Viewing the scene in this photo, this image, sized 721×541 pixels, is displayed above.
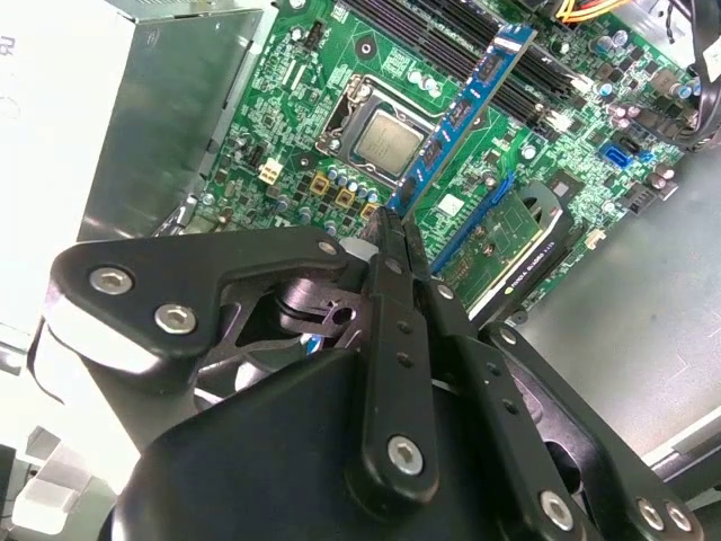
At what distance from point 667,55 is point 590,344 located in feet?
0.545

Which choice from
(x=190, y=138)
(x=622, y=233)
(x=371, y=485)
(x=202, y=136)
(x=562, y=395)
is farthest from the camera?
(x=622, y=233)

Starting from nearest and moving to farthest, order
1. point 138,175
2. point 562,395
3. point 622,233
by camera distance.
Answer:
point 562,395, point 138,175, point 622,233

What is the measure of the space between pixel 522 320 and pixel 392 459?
0.946ft

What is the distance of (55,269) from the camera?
0.231 ft

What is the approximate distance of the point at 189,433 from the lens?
0.061 meters

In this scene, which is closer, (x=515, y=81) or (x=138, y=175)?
(x=138, y=175)

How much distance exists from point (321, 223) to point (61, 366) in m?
0.233

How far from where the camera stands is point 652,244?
0.260 meters

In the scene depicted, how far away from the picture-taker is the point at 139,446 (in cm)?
6.5

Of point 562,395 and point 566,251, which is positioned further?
point 566,251

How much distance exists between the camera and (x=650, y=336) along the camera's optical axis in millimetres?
235

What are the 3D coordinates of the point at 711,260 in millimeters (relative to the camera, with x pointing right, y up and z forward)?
(179, 3, 224)

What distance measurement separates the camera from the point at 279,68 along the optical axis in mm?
252

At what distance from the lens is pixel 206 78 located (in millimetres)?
206

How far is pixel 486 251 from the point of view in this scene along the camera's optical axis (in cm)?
25.1

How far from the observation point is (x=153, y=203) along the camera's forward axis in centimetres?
22.9

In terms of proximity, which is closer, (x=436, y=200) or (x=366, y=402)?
(x=366, y=402)

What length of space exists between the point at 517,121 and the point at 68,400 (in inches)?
10.16

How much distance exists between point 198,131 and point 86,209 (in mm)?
110

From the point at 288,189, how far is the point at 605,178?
0.199 metres

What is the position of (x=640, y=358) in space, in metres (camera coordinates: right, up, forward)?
(0.148, -0.049, 0.233)

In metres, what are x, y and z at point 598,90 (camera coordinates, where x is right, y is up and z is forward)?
(0.132, 0.097, 0.244)
